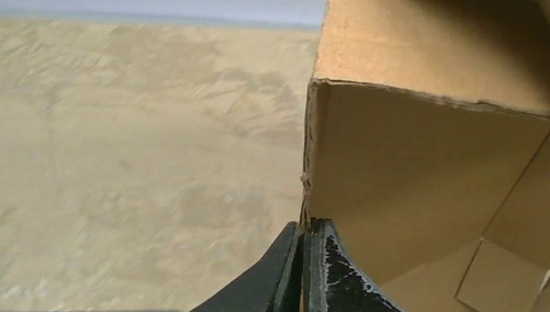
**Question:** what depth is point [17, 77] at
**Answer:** I'd estimate 446 mm.

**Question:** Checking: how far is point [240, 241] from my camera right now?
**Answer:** Looks like 379 mm.

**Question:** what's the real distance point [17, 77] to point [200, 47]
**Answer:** 169 mm or so.

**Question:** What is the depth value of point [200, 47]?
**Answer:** I'd say 512 mm.

